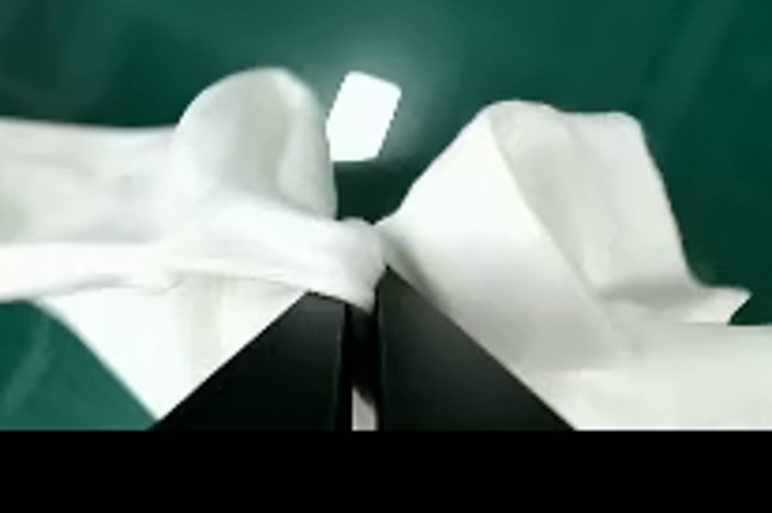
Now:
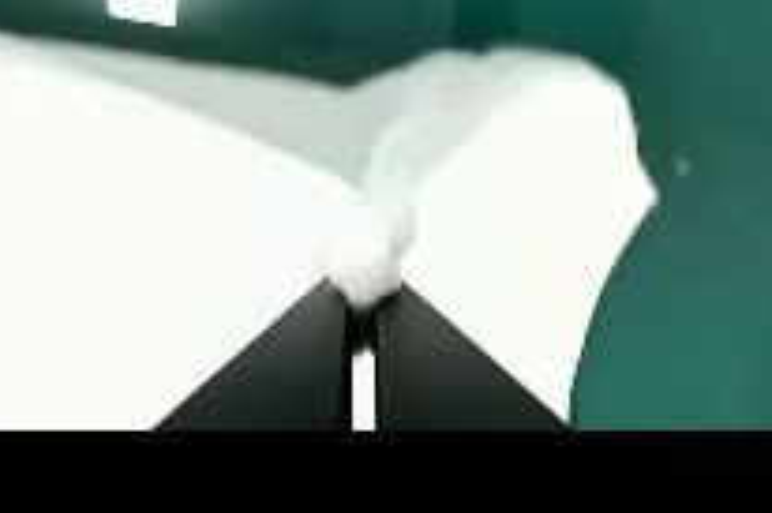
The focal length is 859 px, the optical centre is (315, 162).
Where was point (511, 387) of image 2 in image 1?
on the gripper
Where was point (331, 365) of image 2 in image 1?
on the gripper
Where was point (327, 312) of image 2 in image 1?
on the gripper
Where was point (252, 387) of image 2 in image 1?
on the gripper
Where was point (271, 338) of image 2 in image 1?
on the gripper
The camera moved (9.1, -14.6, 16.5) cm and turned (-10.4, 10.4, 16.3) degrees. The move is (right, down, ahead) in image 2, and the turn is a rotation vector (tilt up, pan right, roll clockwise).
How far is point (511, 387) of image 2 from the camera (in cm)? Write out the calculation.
Same point in image 1: it moves with the camera, so can't triangulate
Depth ~ 11.2 cm
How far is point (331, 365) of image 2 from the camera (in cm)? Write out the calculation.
Same point in image 1: it moves with the camera, so can't triangulate
Depth ~ 12.7 cm
